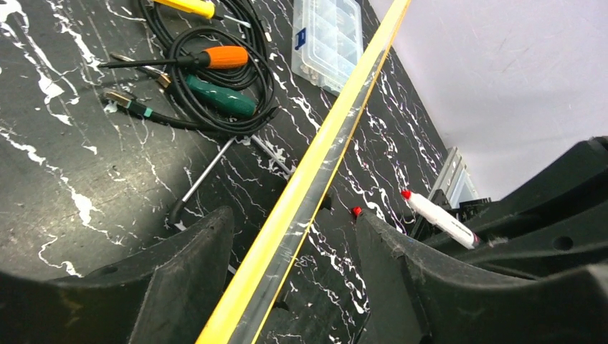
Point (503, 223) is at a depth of 19.7 centimetres.
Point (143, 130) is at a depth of 31.4 centimetres.
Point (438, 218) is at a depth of 16.8 centimetres.
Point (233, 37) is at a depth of 40.0 centimetres.
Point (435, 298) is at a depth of 6.3 centimetres.
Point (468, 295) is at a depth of 5.1 centimetres.
